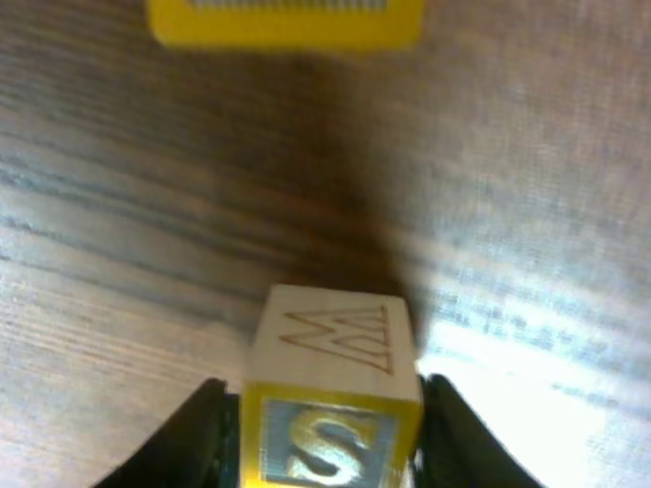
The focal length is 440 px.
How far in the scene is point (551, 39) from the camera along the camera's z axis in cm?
7.6

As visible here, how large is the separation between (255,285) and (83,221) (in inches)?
1.64

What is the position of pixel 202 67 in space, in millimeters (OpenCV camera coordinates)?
(-23, -33, 81)

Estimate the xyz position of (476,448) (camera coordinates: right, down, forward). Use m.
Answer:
(0.021, 0.029, 0.064)

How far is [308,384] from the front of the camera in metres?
0.075

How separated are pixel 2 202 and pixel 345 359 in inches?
3.33

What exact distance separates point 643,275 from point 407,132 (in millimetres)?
58

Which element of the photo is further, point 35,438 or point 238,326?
point 35,438

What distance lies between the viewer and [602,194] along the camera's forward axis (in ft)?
0.288

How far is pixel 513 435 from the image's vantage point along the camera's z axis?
0.117 meters

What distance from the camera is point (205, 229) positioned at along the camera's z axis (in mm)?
95

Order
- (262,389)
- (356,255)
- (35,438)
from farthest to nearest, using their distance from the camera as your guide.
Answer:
(35,438) > (356,255) > (262,389)

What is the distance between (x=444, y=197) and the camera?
9.0cm

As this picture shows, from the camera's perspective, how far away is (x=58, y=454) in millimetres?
133

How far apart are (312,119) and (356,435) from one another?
0.058 metres

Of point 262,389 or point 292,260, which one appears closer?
point 262,389

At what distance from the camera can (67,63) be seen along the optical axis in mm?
81

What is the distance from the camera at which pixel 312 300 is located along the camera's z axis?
9.6cm

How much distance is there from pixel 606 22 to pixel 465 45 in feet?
0.073

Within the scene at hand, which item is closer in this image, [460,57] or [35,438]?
[460,57]

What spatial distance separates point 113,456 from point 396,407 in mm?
103

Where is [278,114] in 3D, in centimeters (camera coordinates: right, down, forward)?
(-0.9, -2.5, 8.4)

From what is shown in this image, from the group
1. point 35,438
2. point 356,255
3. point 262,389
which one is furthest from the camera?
point 35,438
